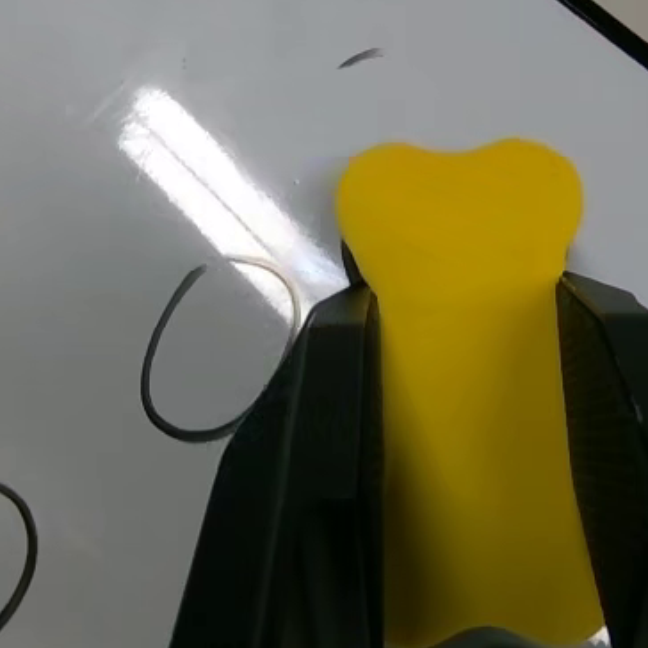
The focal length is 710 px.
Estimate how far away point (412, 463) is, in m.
0.088
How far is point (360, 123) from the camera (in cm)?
13.0
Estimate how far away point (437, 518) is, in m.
0.087
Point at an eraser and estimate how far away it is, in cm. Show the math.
Location: (463, 349)
Opposite edges: (457, 152), (478, 623)
Apparent size = √((478 − 457)² + (623 − 152)²) = 471 px
Real size ≈ 6.2 cm
Depth = focal length × real size / apparent size = 710 × 6.2 / 471 = 9.3 cm
